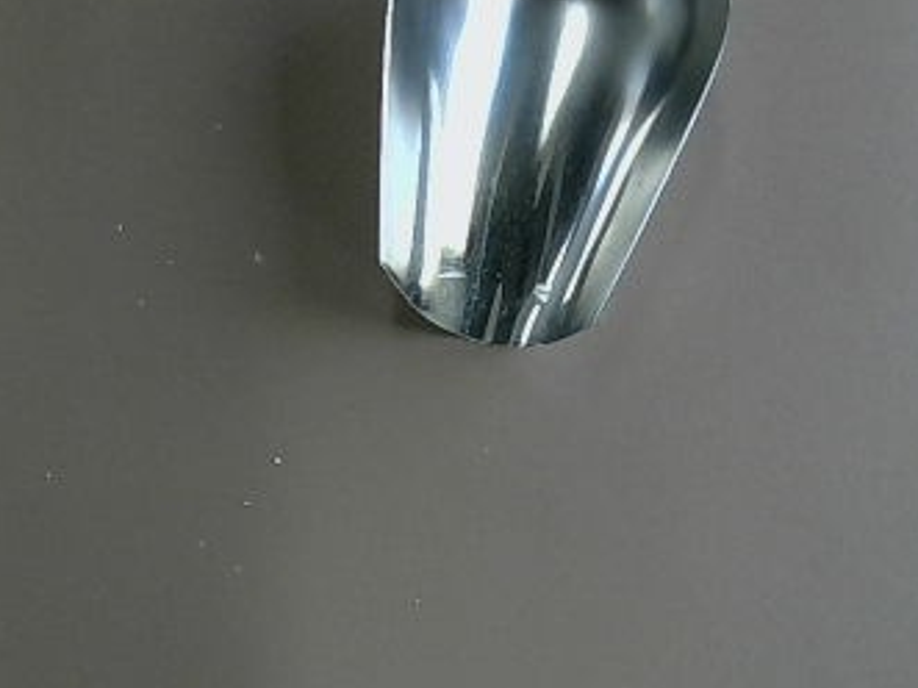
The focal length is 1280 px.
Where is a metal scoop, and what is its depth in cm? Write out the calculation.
Location: (558, 6)
Edge pixels: (388, 57), (708, 84)
Size in the image = √((708 − 388)² + (84 − 57)²) = 321 px
Real size ≈ 9.3 cm
Depth = focal length × real size ÷ size in the image = 1280 × 9.3 ÷ 321 = 37.1 cm
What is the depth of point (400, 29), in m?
0.37
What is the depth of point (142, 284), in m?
0.40
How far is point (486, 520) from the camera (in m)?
0.40
